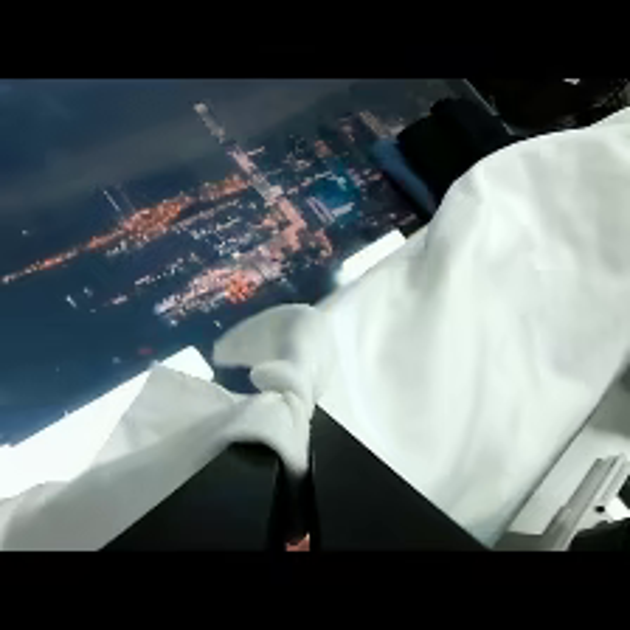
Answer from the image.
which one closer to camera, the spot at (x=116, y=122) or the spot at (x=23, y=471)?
spot at (x=23, y=471)

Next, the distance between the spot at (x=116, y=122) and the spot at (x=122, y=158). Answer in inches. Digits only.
2.1

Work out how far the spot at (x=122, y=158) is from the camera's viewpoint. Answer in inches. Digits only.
29.2

